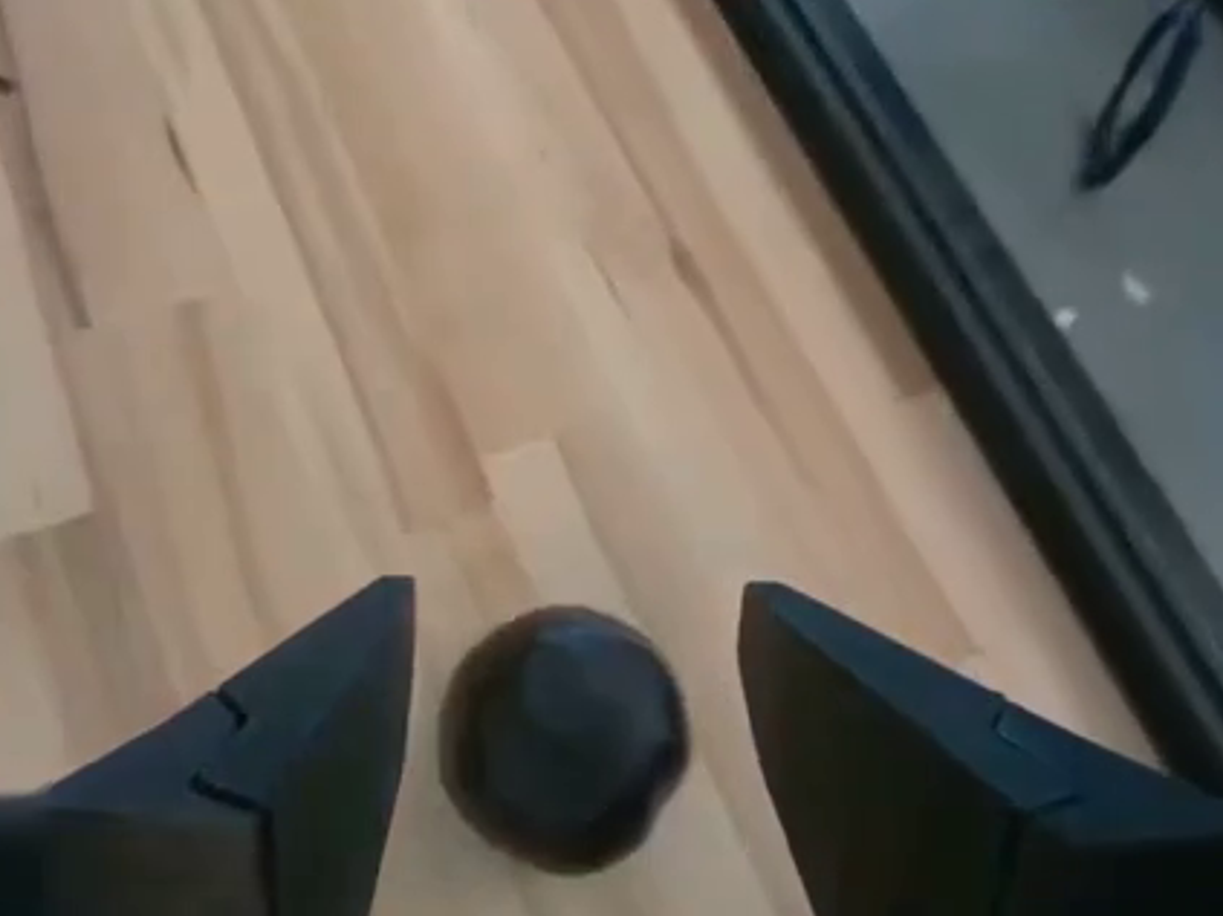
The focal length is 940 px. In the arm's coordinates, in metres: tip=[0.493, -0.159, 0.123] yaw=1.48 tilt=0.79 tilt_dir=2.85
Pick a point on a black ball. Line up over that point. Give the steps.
Black ball: at (565, 738)
Going straight down, the gripper lands at: (467, 723)
Offset right in the picture ≈ 0.018 m
Offset up in the picture ≈ -0.003 m
Picture right, in the arm's axes = (cos(yaw), sin(yaw)) = (cos(1.48), sin(1.48)) = (0.091, 0.996)
Picture up, in the arm's axes = (-sin(yaw), cos(yaw)) = (-0.996, 0.091)
Move = offset right × picture right + offset up × picture up = 0.018 × (0.091, 0.996) + (-0.003) × (-0.996, 0.091) = (0.005, 0.018) m
Target = tip + move = (0.493, -0.159) + (0.005, 0.018) = (0.498, -0.141) m
Length of the move = √(0.005² + 0.018²) = 0.019 m
Lined up before moving (within 0.02 m)? 0.019 < 0.02, so yes
